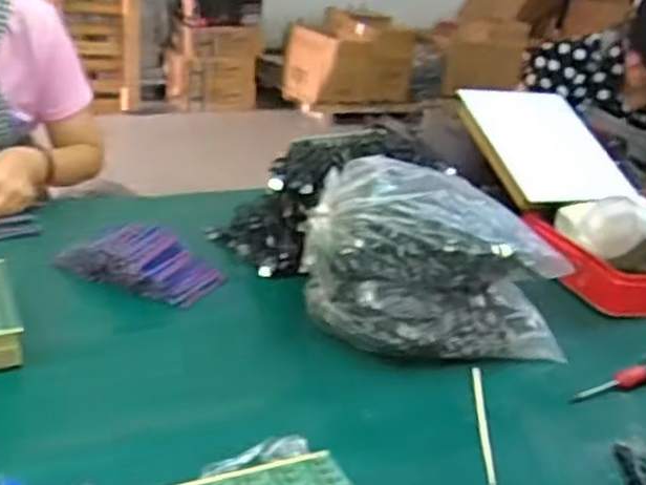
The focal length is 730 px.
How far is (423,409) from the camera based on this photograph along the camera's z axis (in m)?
0.796

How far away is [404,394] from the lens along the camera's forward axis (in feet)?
2.720

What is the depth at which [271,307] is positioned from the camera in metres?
0.965

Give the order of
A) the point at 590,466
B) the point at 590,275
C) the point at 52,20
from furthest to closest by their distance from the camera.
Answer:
the point at 52,20, the point at 590,275, the point at 590,466

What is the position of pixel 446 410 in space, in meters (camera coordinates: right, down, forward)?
(0.130, 0.178, 0.781)

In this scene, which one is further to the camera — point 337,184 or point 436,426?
point 337,184

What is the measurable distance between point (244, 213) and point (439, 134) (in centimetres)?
50.0

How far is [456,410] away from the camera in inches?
30.46

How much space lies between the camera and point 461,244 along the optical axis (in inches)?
31.24

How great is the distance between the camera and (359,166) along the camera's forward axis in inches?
34.20

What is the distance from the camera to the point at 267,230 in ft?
3.289

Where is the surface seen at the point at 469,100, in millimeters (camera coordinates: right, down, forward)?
(278, -271, 1409)

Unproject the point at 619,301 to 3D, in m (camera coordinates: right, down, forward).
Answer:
(0.378, 0.076, 0.955)

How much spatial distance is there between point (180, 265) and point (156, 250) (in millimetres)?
36

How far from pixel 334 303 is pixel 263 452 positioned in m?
0.238

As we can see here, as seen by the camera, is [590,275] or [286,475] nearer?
[286,475]

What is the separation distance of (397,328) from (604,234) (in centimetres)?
37.5

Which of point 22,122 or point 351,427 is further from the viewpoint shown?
point 22,122

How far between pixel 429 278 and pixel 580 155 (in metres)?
0.561

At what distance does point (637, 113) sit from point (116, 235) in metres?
1.198

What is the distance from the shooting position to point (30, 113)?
1.186m

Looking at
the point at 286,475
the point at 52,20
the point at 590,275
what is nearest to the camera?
the point at 286,475

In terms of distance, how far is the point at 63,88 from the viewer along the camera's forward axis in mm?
1188
